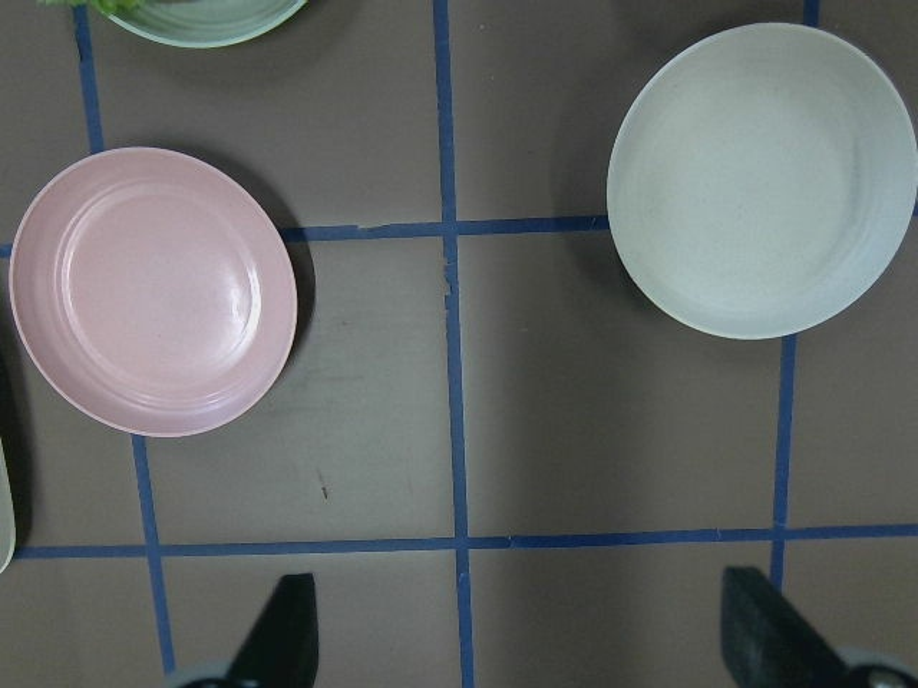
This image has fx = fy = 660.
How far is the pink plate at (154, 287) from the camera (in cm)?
45.3
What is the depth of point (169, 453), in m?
0.513
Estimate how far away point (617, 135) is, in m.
0.432
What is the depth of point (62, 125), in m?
0.469
